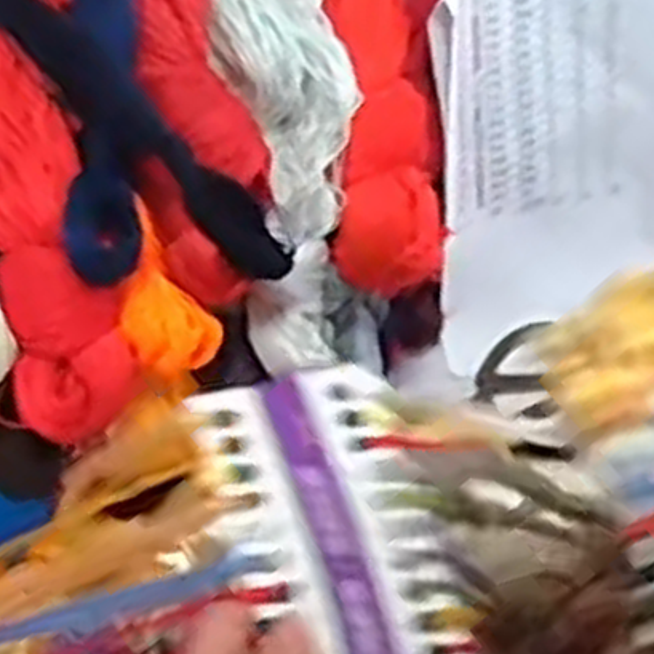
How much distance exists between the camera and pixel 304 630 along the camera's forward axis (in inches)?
19.39

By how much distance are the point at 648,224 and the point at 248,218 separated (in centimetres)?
42.1

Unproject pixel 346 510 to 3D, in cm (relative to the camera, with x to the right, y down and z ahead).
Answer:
(0.8, 7.9, 52.6)

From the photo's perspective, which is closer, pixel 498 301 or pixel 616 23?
pixel 616 23

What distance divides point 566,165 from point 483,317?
19.2cm

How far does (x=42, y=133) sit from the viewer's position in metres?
0.632

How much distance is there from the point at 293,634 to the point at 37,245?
254mm

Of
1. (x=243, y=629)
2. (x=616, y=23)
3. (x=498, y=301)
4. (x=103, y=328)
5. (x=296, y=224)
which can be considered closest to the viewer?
(x=243, y=629)

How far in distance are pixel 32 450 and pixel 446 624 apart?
29.7cm

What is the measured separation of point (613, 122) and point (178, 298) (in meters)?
0.374

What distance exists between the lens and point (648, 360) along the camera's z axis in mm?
465

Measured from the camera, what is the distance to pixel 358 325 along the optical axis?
0.806m

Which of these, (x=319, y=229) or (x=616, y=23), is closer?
(x=319, y=229)

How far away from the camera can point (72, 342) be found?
644mm

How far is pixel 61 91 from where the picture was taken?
64.6 centimetres

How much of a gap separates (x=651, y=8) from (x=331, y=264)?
29.2 centimetres

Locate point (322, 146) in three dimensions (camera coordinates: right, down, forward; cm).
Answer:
(-0.3, -10.5, 71.0)

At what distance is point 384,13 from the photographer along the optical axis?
0.798 metres

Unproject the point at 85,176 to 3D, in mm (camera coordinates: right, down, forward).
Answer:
(-129, -80, 642)

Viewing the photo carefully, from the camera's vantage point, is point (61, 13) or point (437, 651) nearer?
point (437, 651)

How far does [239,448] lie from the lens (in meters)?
0.524

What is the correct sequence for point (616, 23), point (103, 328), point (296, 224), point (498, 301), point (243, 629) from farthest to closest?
point (498, 301), point (616, 23), point (296, 224), point (103, 328), point (243, 629)

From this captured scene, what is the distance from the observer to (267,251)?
0.665 meters
